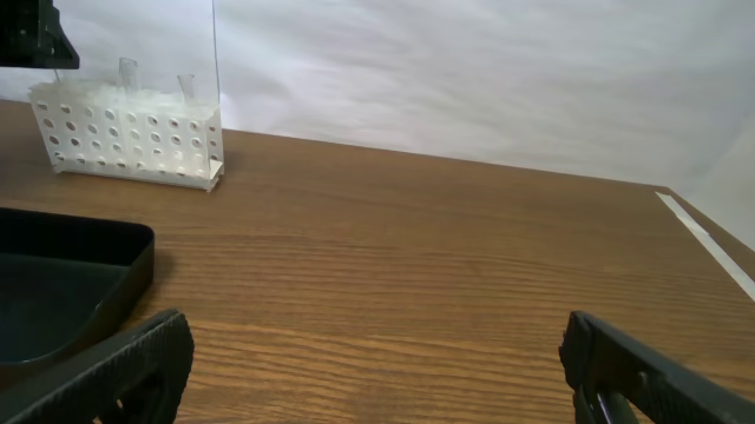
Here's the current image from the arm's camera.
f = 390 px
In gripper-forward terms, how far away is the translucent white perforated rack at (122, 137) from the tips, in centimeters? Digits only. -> 30.6
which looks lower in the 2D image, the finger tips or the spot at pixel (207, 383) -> the spot at pixel (207, 383)
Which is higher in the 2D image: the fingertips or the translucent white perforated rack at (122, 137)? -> the translucent white perforated rack at (122, 137)
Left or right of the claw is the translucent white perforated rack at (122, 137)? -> left
